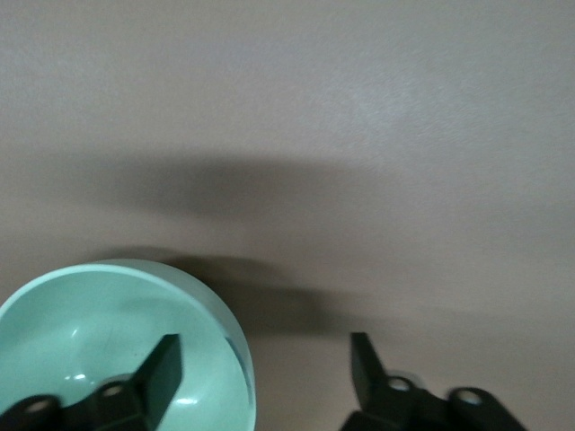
[request] Give me the range from the camera to the spot at pixel (24, 174). (Unit: inches) Round it.
[reply] About 8in.
[request] Locate a bowl with one point.
[reply] (91, 333)
